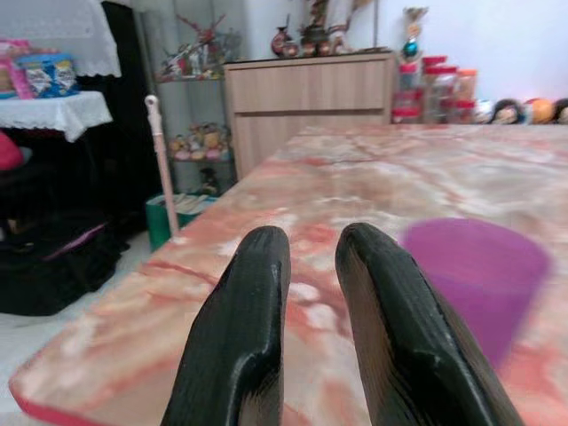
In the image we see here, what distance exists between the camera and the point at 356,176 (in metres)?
0.563

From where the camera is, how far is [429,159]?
25.04 inches

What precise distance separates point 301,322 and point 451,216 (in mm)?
246

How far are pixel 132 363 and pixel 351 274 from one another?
206mm

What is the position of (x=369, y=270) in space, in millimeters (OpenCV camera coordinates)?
(17, 12, 75)

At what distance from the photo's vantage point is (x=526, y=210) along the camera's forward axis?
0.422 m

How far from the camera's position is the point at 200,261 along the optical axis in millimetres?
350

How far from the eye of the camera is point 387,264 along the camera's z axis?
0.074m

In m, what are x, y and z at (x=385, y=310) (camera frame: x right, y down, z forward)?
(0.018, 0.017, 0.065)

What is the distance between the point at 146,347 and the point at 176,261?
0.113 m

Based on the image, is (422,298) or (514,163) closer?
(422,298)

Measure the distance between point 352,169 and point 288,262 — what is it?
524 millimetres

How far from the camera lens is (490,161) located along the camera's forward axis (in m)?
0.603

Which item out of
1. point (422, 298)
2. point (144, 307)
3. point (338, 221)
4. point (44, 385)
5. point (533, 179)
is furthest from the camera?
point (533, 179)

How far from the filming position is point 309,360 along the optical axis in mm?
230

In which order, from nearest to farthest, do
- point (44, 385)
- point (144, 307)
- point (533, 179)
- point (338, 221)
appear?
point (44, 385) → point (144, 307) → point (338, 221) → point (533, 179)

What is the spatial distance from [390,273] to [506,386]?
197mm

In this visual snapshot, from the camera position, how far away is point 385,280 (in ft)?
0.231

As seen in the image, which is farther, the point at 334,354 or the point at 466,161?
the point at 466,161

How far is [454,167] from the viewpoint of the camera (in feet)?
1.919

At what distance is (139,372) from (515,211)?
1.373 ft

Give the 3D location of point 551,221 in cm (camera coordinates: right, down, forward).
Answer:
(28.9, 0.9, 39.6)

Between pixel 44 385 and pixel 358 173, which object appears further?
pixel 358 173
